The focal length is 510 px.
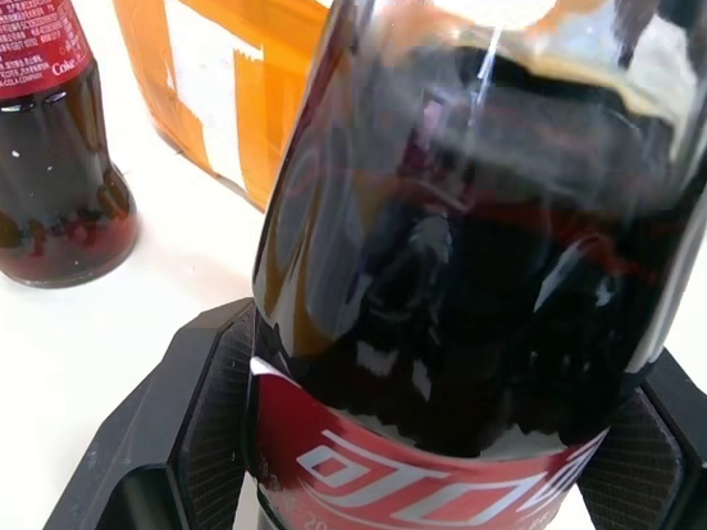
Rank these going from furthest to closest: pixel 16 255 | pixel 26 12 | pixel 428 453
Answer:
pixel 16 255 > pixel 26 12 > pixel 428 453

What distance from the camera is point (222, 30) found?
181 mm

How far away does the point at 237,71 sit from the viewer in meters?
0.187

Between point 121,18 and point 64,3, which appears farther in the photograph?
point 121,18

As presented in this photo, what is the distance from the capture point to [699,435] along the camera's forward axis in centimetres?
6.1

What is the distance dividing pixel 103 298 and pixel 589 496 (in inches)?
7.35

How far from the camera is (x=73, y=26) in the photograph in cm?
15.7

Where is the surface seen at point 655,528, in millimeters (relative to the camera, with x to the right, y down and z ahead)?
(38, 33, 62)

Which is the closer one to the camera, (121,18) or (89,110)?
(89,110)

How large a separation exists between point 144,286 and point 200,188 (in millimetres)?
65

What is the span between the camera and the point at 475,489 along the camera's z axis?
0.059 m

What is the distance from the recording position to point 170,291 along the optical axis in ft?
0.681

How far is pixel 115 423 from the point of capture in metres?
0.063

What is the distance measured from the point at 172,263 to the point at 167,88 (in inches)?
3.16

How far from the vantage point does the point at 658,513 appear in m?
0.062

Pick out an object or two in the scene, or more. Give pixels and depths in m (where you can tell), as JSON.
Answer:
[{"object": "yellow-banded box", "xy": [219, 80], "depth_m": 0.198}, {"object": "gripped bottle", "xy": [479, 286]}]

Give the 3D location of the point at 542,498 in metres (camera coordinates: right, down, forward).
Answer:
(0.024, 0.030, 0.065)

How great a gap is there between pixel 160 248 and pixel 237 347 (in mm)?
163
